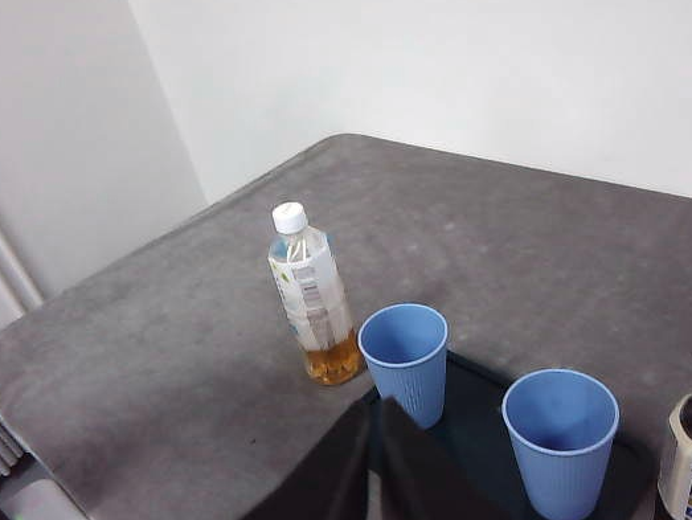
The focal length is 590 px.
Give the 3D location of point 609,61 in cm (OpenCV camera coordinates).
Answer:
(35.0, -26.4, 78.9)

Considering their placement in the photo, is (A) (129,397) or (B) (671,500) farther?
(A) (129,397)

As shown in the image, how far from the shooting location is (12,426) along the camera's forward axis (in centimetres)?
71.7

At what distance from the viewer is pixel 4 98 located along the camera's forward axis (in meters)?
1.324

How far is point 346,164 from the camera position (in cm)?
110.2

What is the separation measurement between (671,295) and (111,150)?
1323 mm

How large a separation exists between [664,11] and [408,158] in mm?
466

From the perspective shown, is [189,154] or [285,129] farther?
[189,154]

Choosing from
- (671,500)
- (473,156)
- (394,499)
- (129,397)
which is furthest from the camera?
(473,156)

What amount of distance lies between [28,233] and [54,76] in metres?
0.364

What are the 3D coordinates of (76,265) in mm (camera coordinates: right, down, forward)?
(-676, 14, 1537)

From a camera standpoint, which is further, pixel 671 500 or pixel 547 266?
pixel 547 266

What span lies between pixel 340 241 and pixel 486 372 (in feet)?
1.140

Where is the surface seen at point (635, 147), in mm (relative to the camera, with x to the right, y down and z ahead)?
(404, -157, 825)

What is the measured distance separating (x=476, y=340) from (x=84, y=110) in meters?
1.181

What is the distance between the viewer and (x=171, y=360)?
0.756 meters

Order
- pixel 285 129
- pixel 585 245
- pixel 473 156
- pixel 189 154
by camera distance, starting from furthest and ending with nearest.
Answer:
1. pixel 189 154
2. pixel 285 129
3. pixel 473 156
4. pixel 585 245

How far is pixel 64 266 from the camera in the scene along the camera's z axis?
1.514 meters

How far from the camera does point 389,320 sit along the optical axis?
57.8cm

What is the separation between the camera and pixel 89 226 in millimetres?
1536

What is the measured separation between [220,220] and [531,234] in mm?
517

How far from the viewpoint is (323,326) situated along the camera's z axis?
622 mm

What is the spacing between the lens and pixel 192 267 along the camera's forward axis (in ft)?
3.028
